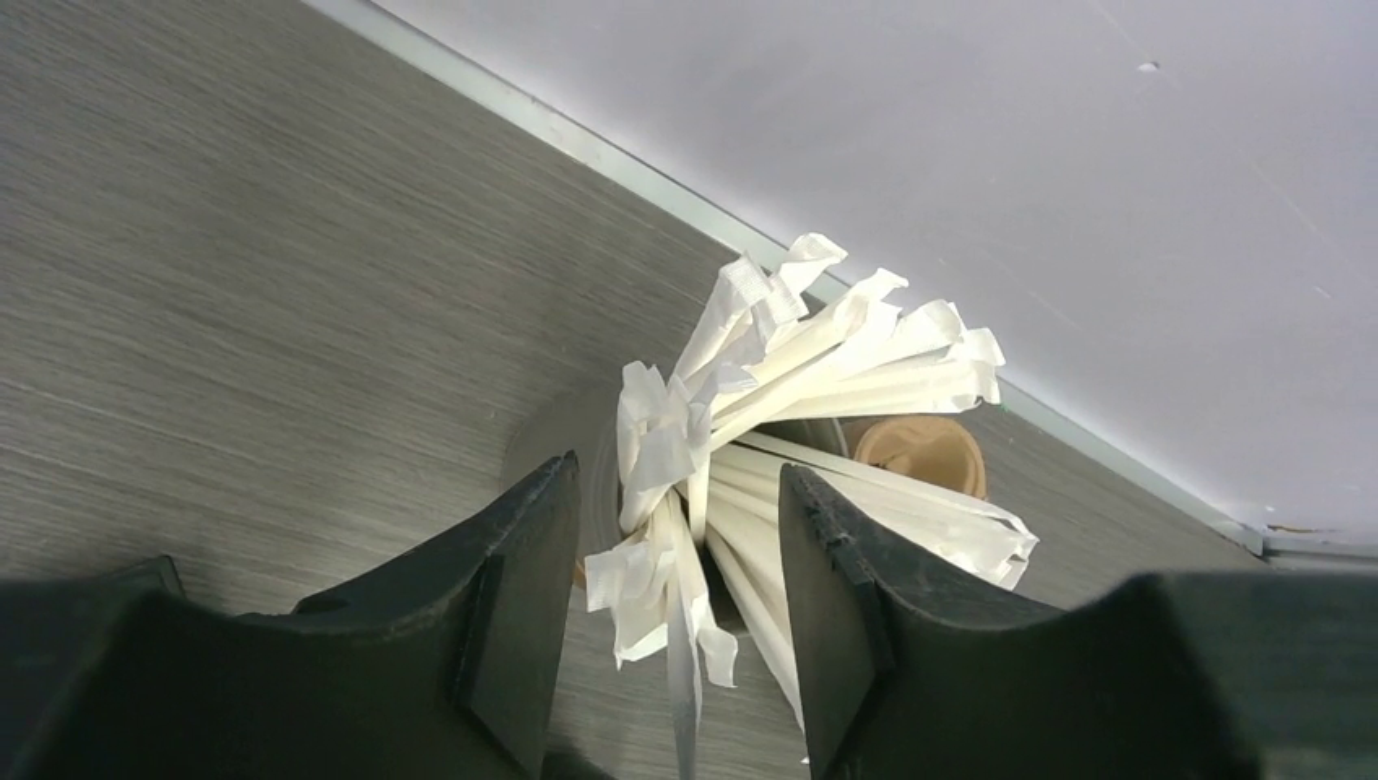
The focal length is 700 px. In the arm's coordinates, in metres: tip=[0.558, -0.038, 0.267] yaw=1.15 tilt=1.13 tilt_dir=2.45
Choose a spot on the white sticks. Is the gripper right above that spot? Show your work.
White sticks: pixel (813, 372)
Spot straight below the gripper: (450, 508)
Error right in the image ≈ 0.069 m
Error up in the image ≈ 0.037 m
Image right, in the arm's axes = (cos(yaw), sin(yaw)) = (cos(1.15), sin(1.15)) = (0.408, 0.913)
Image up, in the arm's axes = (-sin(yaw), cos(yaw)) = (-0.913, 0.408)
Move = error right · image right + error up · image up = 0.069 · (0.408, 0.913) + 0.037 · (-0.913, 0.408) = (-0.006, 0.078) m
Target = tip + move = (0.558, -0.038) + (-0.006, 0.078) = (0.552, 0.040) m
Distance to move = √((-0.006)² + 0.078²) = 0.078 m
Lined up (within 0.02 m)? 0.078 ≥ 0.02, so no
